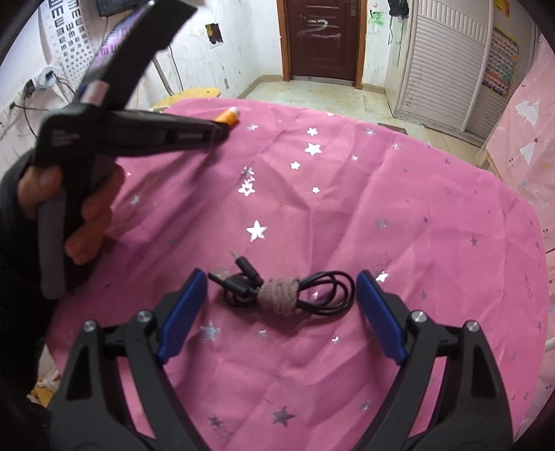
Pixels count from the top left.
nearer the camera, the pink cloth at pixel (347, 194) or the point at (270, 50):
The pink cloth at pixel (347, 194).
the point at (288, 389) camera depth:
8.4 cm.
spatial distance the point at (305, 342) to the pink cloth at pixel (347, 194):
10.6 cm.
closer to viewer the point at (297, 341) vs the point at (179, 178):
The point at (297, 341).
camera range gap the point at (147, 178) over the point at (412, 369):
14.0 cm.
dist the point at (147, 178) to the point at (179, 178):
4.2 cm.
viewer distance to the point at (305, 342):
9.9 cm.
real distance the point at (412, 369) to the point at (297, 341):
6.7 cm.
